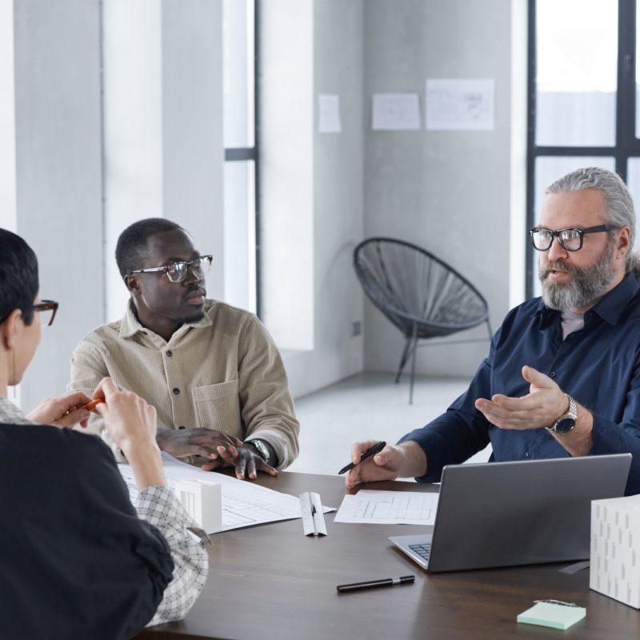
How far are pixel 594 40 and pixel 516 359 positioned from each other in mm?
5160

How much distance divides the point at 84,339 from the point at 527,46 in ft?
16.9

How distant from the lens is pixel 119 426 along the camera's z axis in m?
1.66

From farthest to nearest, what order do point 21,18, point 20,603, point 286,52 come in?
1. point 286,52
2. point 21,18
3. point 20,603

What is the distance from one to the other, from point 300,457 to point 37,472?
3886mm

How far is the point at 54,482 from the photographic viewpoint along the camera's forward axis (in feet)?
4.64

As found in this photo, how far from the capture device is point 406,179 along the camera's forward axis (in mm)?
7418

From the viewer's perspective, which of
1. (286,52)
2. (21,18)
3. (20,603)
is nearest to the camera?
(20,603)

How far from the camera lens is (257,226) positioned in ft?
22.4

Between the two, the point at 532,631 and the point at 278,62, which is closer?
the point at 532,631

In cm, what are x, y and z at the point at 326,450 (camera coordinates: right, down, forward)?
(3, 63, 537)

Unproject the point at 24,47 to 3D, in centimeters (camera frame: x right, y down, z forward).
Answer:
(-109, -100, 408)

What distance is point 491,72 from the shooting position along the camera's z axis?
282 inches

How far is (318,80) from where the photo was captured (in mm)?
6688

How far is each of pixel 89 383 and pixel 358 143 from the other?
481 centimetres

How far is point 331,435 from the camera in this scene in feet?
18.6

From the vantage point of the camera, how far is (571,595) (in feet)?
5.64

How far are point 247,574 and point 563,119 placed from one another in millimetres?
6031

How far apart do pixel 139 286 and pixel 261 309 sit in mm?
3945

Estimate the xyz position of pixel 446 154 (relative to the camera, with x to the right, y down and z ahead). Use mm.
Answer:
(837, -1096, 7316)

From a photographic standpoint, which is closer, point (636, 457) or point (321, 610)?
point (321, 610)

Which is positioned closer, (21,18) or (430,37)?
(21,18)

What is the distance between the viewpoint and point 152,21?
4.83 m
